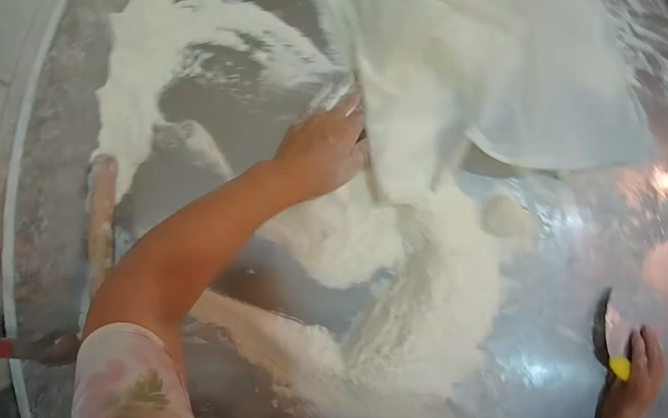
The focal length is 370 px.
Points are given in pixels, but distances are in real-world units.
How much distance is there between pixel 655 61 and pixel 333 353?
2.142ft

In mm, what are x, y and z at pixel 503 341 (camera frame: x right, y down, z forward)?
(186, 149, 363)

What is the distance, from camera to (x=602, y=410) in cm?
32.3

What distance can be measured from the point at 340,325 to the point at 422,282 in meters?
0.131

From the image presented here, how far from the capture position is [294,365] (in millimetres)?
381

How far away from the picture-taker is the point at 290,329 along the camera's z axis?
0.392 metres

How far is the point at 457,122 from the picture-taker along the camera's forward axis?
0.382 m

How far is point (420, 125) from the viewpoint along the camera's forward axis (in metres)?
0.383

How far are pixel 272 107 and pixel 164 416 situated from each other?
1.157ft

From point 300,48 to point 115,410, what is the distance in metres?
0.428

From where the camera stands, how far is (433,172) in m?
0.376

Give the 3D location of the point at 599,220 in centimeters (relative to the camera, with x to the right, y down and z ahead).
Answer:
(32.9, 1.7, 37.4)

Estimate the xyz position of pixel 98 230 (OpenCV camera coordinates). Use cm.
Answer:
(-29.5, 2.9, 39.5)

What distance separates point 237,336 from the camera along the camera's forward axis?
0.396 meters

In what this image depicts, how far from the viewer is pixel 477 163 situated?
381 millimetres

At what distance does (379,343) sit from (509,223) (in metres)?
0.194

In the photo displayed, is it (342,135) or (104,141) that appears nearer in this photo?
(342,135)

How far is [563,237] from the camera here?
37.6 centimetres

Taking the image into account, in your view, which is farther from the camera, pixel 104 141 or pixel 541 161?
pixel 104 141

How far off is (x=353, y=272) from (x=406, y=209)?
0.089 metres
